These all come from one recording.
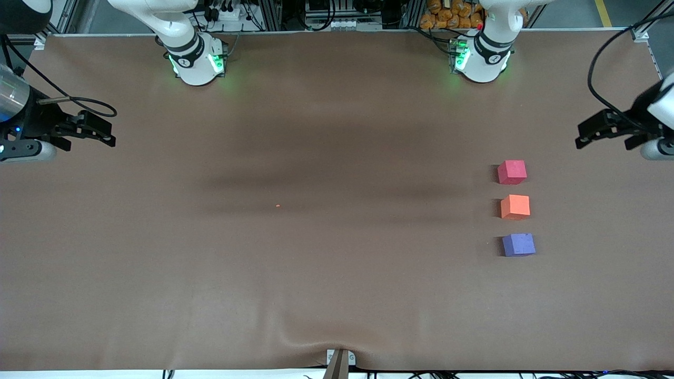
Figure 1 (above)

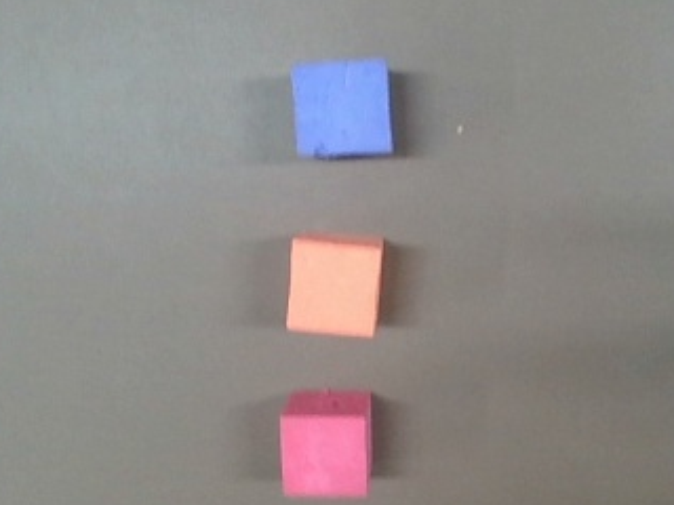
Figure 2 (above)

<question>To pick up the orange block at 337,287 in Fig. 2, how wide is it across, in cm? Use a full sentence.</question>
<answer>Measured across, the orange block at 337,287 in Fig. 2 comes to 6.2 cm.</answer>
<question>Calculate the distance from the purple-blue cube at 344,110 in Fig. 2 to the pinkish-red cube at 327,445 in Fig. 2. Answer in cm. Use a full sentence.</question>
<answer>As the crow flies, the purple-blue cube at 344,110 in Fig. 2 to the pinkish-red cube at 327,445 in Fig. 2 is 22.8 cm.</answer>
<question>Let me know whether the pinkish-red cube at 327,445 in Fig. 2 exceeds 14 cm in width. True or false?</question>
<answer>false</answer>
